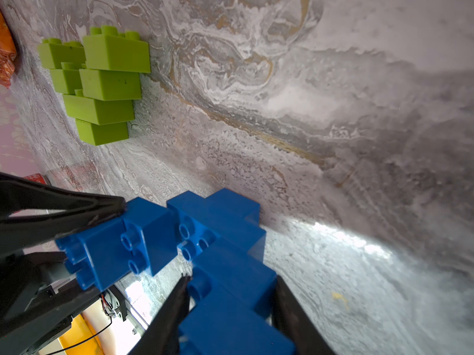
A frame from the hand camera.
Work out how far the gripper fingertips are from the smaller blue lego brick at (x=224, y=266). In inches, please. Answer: Right now, the smaller blue lego brick at (x=224, y=266) is 0.6 inches from the gripper tips.
